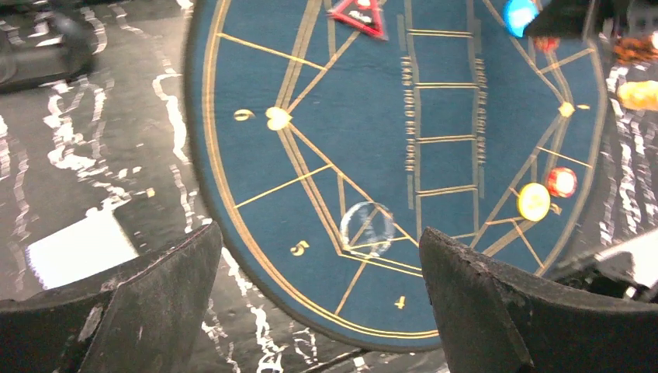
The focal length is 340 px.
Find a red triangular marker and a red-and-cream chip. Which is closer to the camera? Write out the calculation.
Red triangular marker: at (359, 17), depth ~ 35.2 cm
Red-and-cream chip: at (562, 180), depth ~ 46.2 cm
Comparison: 35.2 < 46.2
Closer to the camera: red triangular marker
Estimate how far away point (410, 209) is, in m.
0.397
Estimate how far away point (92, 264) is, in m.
0.300
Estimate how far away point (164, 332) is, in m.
0.097
